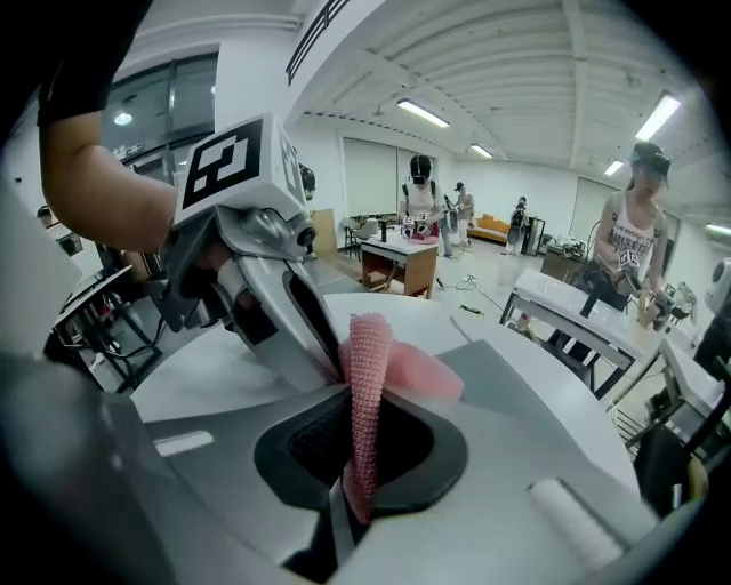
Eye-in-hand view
Need to know if the spot at (401, 261) is further from the camera than the spot at (369, 210). Answer in JSON. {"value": false}
Is it the spot at (407, 159) or the spot at (446, 291) that's farther from the camera? Answer in JSON. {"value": "spot at (407, 159)"}
Which is the more faraway one, the spot at (492, 408) or the spot at (482, 157)? Answer in JSON. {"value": "spot at (482, 157)"}
Camera distance of the spot at (506, 219) (feet)? Answer in JSON. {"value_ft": 13.5}
How distant is the spot at (446, 291) from the spot at (506, 219) (feet)? Answer in JSON. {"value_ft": 14.3}
